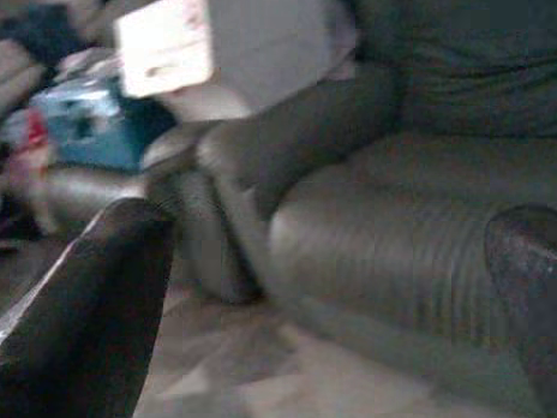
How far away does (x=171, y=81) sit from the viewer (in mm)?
1082

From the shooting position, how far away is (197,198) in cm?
118.3

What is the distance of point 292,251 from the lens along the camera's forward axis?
3.038 ft

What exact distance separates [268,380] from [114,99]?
802mm

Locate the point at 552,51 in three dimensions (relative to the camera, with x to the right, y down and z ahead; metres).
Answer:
(0.547, -0.315, 0.939)

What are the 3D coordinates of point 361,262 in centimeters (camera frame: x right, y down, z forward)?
(14.1, 8.9, 81.9)

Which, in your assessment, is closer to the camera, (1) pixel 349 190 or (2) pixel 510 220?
(2) pixel 510 220

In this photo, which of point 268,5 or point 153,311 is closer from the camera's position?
point 153,311

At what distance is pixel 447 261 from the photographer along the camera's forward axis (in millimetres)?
721

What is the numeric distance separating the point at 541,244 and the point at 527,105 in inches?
41.21

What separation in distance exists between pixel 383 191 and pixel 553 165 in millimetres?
307

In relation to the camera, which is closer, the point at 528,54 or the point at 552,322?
the point at 552,322

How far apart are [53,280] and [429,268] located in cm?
72.3

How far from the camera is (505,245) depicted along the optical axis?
90mm

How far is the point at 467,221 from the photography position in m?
0.753

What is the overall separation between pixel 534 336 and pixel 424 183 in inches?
34.96

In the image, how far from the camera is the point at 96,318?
0.224 feet

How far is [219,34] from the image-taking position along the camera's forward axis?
0.980 m

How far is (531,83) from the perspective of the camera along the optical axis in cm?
97.6

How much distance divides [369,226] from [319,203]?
123mm

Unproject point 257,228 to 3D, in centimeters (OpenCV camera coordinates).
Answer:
(-4.2, 4.0, 102.1)
